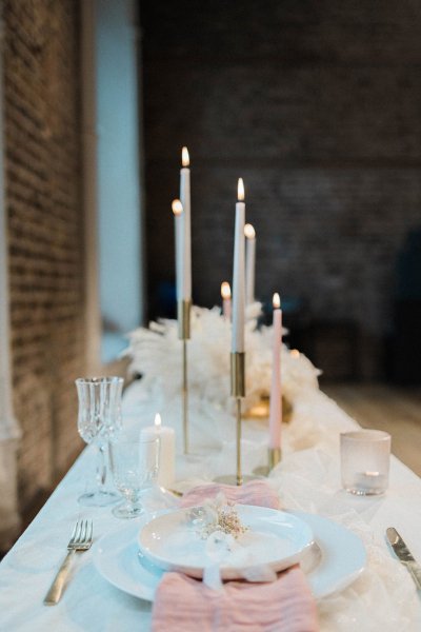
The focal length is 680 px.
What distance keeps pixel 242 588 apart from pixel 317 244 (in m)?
6.21

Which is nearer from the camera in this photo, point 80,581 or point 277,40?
point 80,581

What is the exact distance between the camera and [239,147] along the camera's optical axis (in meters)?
6.63

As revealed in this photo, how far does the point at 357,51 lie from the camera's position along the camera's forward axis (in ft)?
21.9

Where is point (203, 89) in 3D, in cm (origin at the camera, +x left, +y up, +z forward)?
(7, 223, 663)

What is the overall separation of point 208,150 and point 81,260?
295cm

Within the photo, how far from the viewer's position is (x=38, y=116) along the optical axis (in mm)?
3072

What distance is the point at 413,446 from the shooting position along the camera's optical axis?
398 cm

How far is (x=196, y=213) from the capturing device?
6664 millimetres

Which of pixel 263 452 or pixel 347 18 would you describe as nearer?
pixel 263 452

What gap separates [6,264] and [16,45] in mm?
913

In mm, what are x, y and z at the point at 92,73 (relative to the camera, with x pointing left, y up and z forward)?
(729, 1494, 4160)

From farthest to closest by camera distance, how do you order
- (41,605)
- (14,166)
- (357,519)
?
(14,166) > (357,519) > (41,605)

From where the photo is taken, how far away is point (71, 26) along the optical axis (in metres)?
3.87

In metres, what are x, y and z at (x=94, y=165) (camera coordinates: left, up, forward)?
(0.72, 0.92, 4.16)

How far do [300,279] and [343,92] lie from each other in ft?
6.17

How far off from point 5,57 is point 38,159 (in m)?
0.59

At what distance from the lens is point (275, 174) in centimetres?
664

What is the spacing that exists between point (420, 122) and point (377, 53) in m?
0.81

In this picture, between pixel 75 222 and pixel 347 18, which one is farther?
pixel 347 18

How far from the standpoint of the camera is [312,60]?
21.8 ft

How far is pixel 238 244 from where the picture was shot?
3.28ft

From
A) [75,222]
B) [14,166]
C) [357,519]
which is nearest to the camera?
[357,519]
